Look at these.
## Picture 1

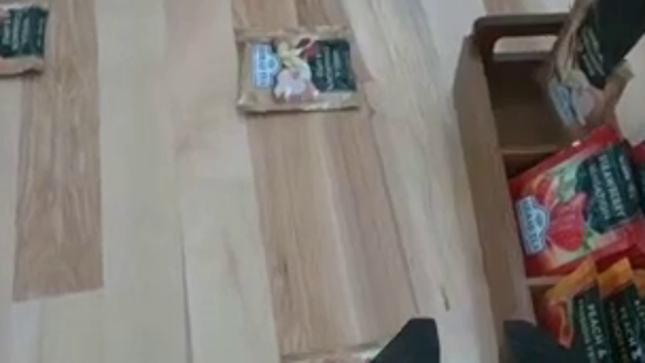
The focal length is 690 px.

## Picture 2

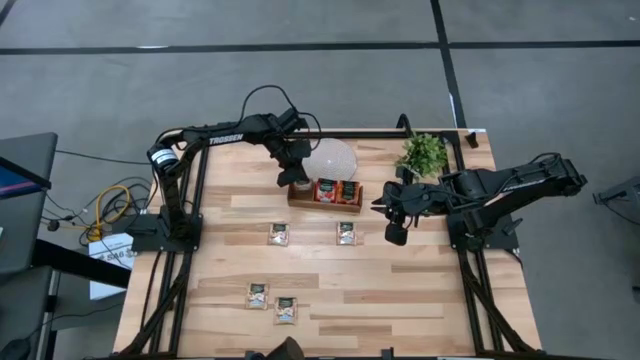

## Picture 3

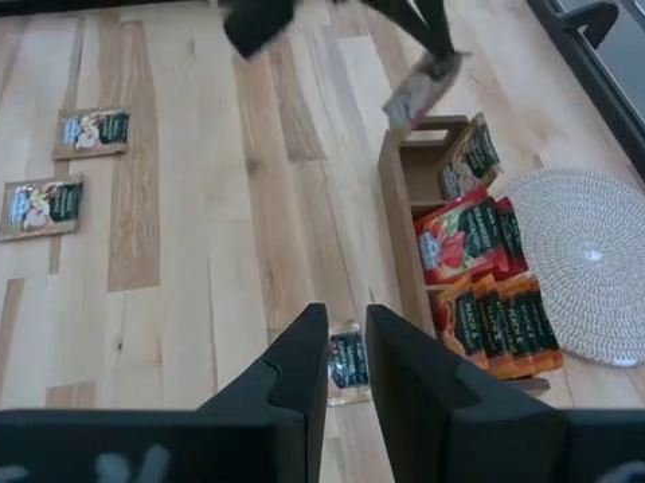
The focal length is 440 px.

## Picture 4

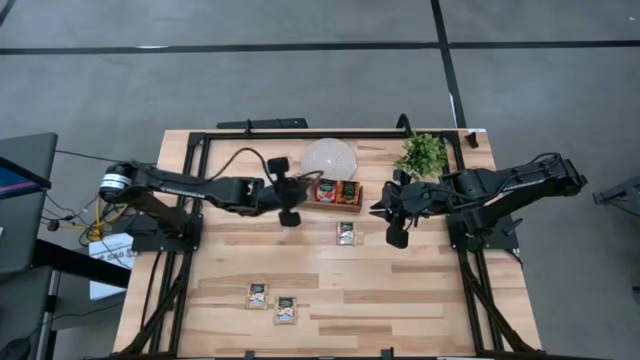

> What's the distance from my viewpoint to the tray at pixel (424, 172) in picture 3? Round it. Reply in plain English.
0.44m.
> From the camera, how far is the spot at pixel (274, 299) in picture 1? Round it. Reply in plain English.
0.38m or so.
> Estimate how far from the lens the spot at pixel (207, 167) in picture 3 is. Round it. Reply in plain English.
Close to 0.44m.
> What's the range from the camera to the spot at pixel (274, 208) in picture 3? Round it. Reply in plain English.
Estimated at 0.42m.
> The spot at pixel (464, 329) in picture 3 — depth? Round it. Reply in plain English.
0.31m from the camera.
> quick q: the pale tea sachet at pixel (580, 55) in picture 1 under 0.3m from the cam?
No.
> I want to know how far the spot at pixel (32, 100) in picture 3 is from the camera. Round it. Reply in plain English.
0.47m from the camera.
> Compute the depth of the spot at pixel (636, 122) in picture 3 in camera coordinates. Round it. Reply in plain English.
0.47m, roughly.
